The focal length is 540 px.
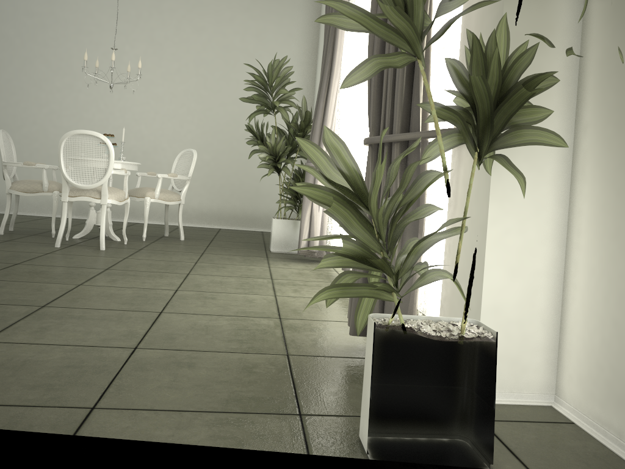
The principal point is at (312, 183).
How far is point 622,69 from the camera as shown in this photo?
1.71m

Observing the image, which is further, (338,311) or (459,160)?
(338,311)

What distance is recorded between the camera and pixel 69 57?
788 centimetres

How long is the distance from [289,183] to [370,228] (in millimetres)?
4242

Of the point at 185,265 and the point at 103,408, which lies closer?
the point at 103,408

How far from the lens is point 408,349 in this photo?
5.14ft

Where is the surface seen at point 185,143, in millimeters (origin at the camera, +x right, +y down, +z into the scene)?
(-1905, -604, 8068)

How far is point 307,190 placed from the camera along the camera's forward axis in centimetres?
155

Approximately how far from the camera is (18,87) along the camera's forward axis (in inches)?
307

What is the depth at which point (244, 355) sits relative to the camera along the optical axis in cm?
219

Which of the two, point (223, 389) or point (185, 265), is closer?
point (223, 389)

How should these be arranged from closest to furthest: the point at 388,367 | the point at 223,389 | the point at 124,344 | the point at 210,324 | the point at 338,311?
1. the point at 388,367
2. the point at 223,389
3. the point at 124,344
4. the point at 210,324
5. the point at 338,311

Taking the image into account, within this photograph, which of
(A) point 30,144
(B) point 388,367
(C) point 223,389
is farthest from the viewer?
(A) point 30,144

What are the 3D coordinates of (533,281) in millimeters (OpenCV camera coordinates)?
(789, 351, 1926)

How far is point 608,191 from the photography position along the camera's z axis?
68.2 inches

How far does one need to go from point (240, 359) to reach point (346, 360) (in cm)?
44

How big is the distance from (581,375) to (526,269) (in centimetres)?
38

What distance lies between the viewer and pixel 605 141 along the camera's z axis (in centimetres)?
177

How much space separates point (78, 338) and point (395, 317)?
143 cm

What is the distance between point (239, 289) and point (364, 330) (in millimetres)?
1359

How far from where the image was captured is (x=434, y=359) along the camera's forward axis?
1575 mm

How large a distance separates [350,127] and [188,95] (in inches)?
169

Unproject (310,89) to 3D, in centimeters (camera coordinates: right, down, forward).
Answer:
(-3, -144, 828)
